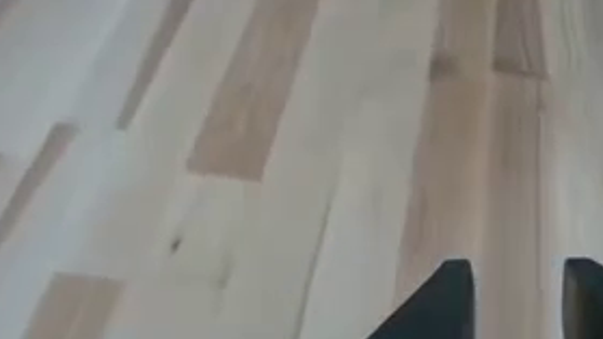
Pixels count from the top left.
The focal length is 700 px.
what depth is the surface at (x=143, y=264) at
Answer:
Roughly 39.9 cm
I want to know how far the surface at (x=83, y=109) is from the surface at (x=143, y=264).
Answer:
Roughly 12.8 cm
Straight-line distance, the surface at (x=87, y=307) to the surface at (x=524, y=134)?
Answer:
Roughly 26.8 cm
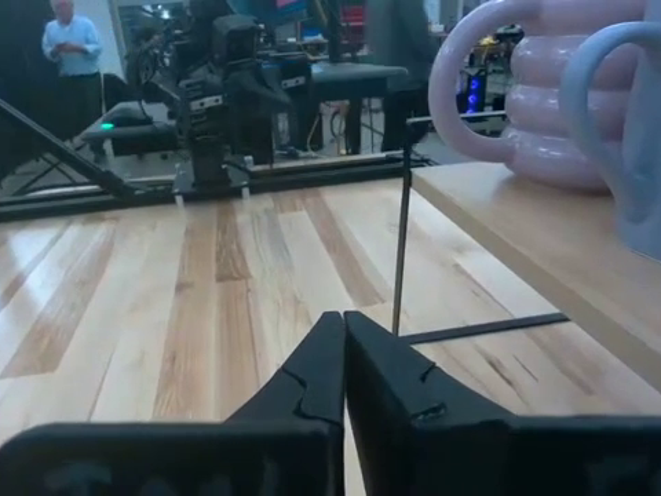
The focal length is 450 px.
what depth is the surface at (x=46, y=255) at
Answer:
Roughly 55.6 cm
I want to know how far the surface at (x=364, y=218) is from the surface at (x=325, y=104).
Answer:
Roughly 59.1 cm
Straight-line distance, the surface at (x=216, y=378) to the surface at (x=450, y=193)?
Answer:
Roughly 22.1 cm
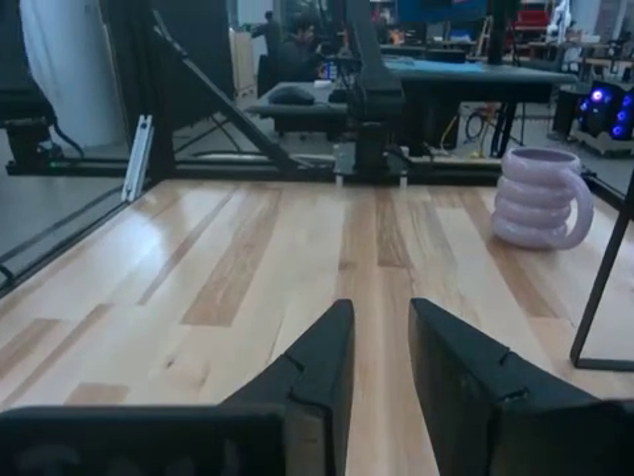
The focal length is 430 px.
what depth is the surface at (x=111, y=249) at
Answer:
Roughly 52.0 cm
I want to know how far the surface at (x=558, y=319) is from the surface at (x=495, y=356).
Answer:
Roughly 36.2 cm
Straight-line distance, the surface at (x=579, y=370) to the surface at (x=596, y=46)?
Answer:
Roughly 570.2 cm
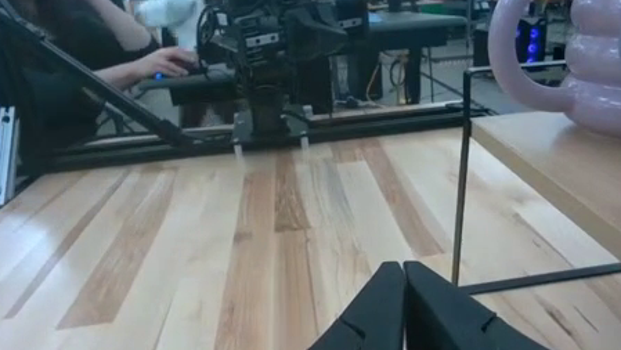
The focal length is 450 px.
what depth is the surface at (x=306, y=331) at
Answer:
Roughly 34.0 cm
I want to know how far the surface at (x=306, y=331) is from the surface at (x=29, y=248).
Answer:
Roughly 35.7 cm
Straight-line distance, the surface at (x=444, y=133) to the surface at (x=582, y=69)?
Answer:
Roughly 50.9 cm
